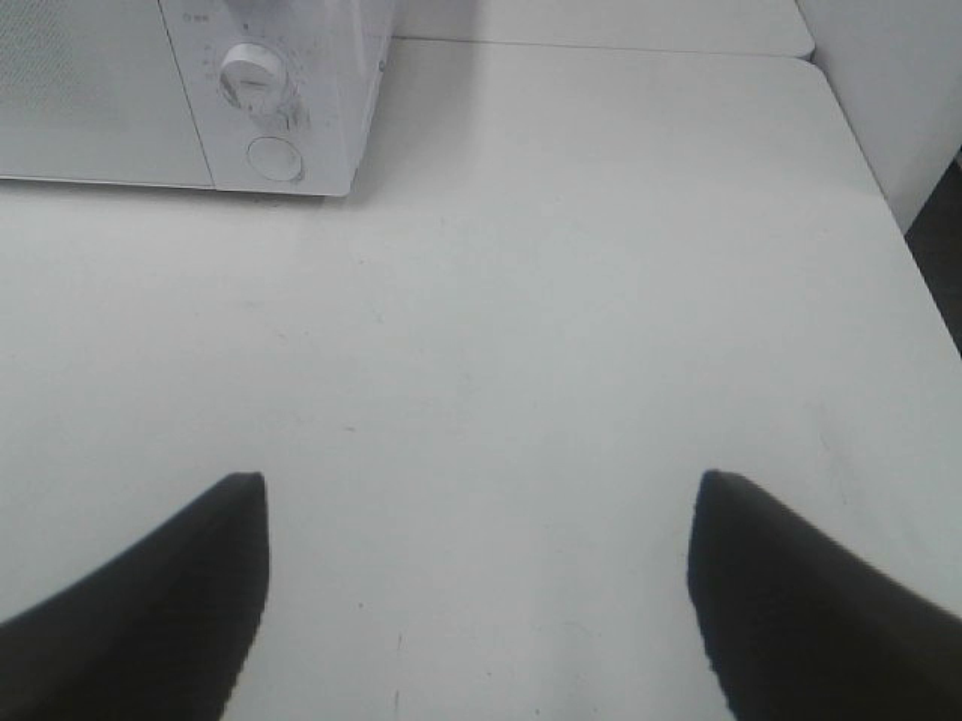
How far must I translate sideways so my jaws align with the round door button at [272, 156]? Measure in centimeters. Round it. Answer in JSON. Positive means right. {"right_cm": -13}
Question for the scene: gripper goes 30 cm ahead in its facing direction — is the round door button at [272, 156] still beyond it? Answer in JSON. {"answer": true}
